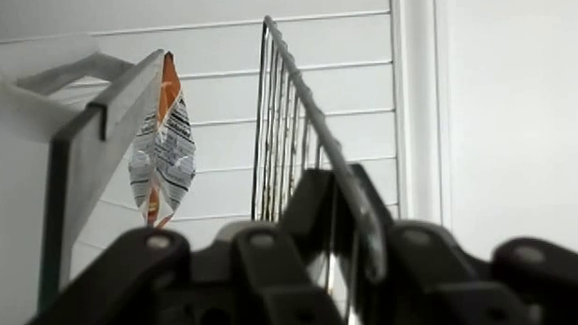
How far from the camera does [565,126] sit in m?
1.222

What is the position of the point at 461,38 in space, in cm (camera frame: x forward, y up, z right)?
(117.9, 20.8, 28.4)

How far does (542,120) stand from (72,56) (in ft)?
3.490

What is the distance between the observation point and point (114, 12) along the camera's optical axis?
1126 millimetres

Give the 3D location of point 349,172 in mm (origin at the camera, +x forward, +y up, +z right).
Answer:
(161, -2, 13)

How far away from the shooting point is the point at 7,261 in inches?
10.25

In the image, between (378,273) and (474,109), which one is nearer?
(378,273)

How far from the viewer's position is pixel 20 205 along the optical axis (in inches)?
10.95

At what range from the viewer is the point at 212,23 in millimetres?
1150

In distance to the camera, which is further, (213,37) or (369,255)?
(213,37)

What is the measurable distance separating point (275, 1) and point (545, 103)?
1.594ft

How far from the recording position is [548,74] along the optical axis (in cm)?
120.6

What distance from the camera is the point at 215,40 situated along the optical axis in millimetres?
1157

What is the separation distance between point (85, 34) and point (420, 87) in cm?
57.7

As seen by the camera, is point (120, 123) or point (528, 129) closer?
point (120, 123)

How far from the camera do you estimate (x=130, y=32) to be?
3.723 feet

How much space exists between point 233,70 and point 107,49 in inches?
8.63
